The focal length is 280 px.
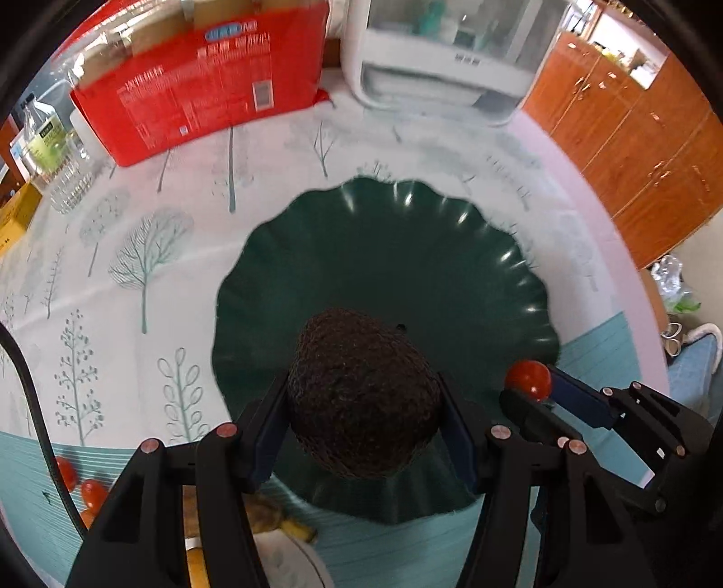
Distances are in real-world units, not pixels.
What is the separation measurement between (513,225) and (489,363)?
0.152 m

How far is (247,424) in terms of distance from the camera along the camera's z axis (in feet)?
0.261

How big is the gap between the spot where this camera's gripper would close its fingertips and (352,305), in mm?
66

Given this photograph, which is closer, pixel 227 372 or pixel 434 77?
pixel 227 372

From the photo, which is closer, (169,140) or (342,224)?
(342,224)

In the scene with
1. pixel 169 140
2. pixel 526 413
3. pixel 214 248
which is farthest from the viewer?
pixel 169 140

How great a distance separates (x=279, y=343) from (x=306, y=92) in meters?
0.295

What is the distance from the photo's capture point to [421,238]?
0.209m

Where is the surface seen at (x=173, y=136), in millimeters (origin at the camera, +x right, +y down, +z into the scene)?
(-220, -199, 226)

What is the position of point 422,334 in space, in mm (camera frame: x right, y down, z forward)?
(43, 19, 185)

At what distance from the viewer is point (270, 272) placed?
6.99 inches

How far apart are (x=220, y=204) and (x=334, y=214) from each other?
4.35 inches

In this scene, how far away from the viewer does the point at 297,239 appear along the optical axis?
188 millimetres

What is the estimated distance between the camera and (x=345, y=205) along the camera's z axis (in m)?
0.201

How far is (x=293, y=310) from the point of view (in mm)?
178

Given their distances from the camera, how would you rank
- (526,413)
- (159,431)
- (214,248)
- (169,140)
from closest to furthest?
(526,413) < (159,431) < (214,248) < (169,140)

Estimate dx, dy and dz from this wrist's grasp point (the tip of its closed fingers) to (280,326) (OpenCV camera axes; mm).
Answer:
(-51, -22, 42)

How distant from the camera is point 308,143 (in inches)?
10.00

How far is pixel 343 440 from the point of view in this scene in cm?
8.6

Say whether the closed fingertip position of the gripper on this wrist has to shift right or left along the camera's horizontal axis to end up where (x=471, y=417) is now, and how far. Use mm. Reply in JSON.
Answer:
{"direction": "right", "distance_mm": 39}

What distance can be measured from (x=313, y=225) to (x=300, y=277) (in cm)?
3.9

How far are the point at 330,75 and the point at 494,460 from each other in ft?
1.631

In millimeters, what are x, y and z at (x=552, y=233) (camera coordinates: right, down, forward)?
(216, -82, 250)

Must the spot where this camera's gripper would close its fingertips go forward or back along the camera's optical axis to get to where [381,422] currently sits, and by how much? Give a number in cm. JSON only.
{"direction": "back", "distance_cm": 4.4}

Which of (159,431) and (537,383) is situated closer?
(537,383)

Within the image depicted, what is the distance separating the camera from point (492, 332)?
0.617ft

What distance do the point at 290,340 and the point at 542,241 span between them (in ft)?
0.863
